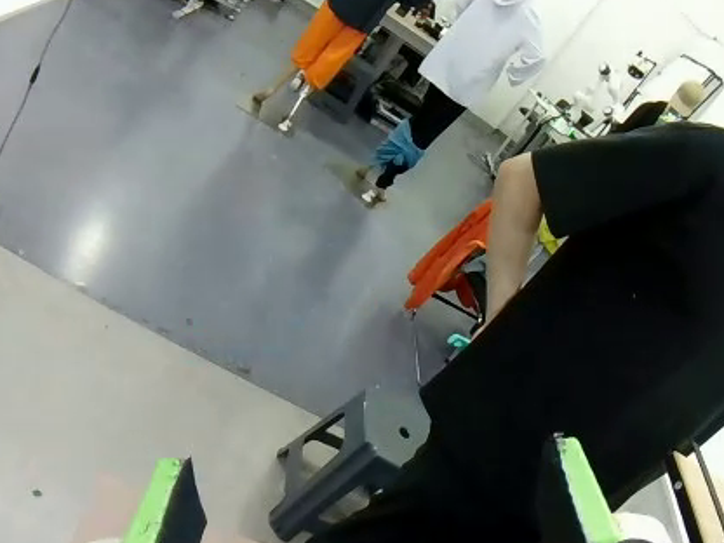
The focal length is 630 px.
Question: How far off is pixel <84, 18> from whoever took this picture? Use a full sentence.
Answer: Along the camera's viewing axis, pixel <84, 18> is 3.22 m out.

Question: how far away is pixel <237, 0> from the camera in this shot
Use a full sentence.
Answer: Seen from the camera, pixel <237, 0> lies at a depth of 4.92 m.

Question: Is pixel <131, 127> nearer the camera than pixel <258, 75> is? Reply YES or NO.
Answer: YES

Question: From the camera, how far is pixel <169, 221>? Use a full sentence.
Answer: Pixel <169, 221> lies at roughly 2.40 m from the camera.

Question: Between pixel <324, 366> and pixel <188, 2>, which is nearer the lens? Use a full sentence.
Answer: Between pixel <188, 2> and pixel <324, 366>, the one more in the foreground is pixel <324, 366>.

